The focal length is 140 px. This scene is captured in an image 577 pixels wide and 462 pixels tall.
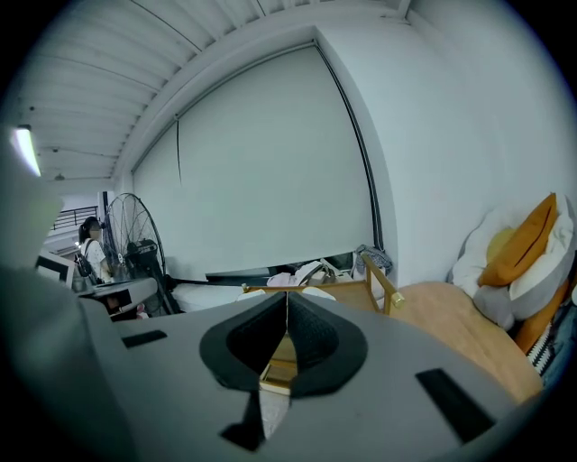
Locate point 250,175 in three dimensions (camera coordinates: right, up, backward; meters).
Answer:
(-0.311, 0.417, -1.017)

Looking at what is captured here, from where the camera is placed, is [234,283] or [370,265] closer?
[370,265]

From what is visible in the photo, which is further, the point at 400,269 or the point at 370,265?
the point at 400,269

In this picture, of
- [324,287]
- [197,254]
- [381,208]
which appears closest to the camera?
[324,287]

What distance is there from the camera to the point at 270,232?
42.20 inches

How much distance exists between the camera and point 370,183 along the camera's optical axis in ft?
2.752

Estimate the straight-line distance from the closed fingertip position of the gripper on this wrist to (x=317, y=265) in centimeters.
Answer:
90.1

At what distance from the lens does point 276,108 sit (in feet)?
2.865

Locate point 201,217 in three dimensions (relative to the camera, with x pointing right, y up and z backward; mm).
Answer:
(-866, 101, -1204)

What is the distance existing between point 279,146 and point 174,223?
1.477 metres

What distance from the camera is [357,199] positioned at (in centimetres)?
90.4

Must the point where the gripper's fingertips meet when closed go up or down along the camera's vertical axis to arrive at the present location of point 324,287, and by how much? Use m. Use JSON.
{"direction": "down", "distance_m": 0.234}

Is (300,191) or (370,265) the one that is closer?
(370,265)

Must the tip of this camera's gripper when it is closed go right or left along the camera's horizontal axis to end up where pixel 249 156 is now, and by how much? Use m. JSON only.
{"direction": "left", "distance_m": 0.314}

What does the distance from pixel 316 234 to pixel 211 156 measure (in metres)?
1.162

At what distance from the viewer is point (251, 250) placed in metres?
1.137

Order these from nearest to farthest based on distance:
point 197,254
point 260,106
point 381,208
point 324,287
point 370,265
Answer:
point 370,265
point 324,287
point 381,208
point 260,106
point 197,254

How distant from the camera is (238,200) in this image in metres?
1.078

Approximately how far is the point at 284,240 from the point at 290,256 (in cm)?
14.5

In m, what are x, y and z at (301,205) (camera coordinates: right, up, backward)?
(0.088, 0.168, -0.983)

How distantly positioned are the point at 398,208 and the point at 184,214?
185.2cm

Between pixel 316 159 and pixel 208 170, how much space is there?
962 millimetres

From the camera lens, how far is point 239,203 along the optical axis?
1.080 metres

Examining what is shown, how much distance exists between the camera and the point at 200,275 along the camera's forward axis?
4.486ft

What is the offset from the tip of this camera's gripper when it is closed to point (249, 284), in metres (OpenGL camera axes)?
(-0.399, -0.518, -1.183)

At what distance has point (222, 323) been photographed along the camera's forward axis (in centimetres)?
5.9

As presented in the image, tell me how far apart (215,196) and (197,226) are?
1.304 feet
